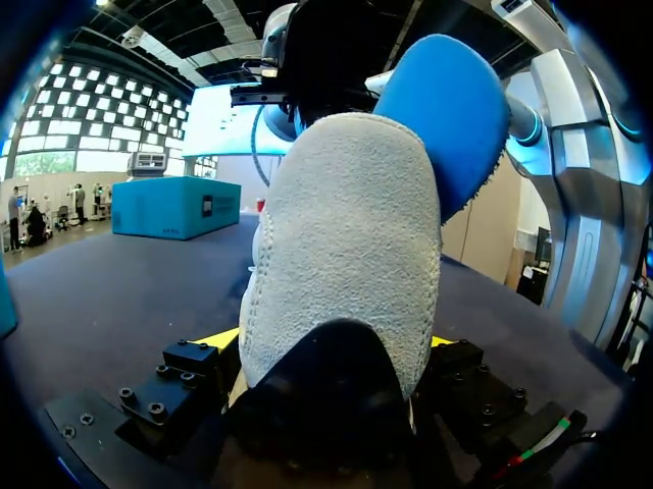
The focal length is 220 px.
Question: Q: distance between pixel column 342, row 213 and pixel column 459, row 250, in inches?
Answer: 104.0 inches

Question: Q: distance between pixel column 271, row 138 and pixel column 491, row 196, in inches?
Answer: 96.5 inches

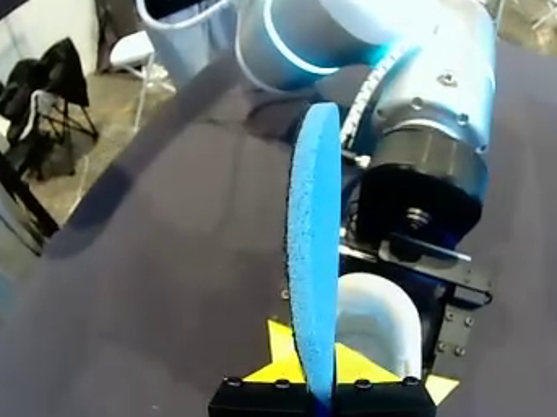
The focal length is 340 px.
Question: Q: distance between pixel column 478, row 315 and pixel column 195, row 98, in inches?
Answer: 17.4 inches

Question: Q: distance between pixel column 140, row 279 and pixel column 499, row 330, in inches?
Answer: 12.1 inches

